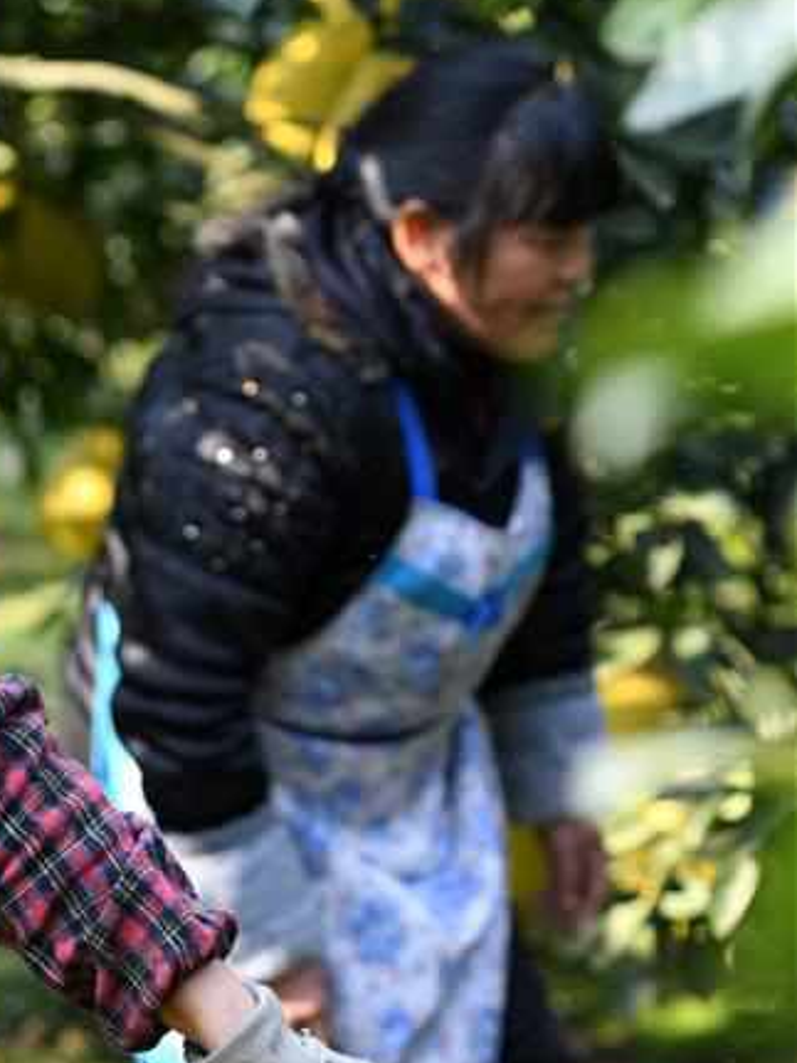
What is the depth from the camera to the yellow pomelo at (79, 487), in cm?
805.5
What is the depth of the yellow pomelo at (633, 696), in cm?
766.0
